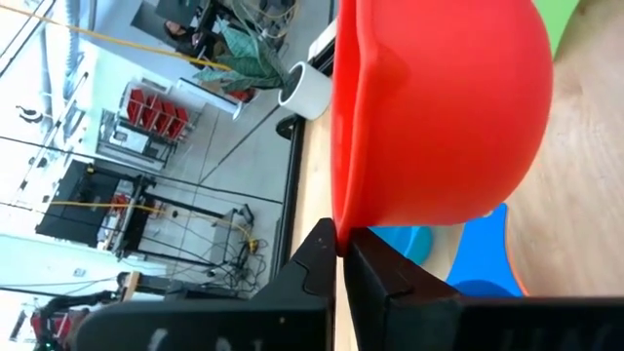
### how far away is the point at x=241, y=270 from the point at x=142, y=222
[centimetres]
approximately 92.0 centimetres

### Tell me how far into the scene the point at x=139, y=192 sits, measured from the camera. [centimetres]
approximately 262.5 centimetres

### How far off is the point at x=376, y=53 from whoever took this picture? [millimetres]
approximately 60 millimetres

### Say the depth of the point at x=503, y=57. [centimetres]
approximately 6.5 centimetres

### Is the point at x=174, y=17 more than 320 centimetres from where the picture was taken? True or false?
true

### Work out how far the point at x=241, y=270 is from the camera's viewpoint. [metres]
approximately 2.745 metres

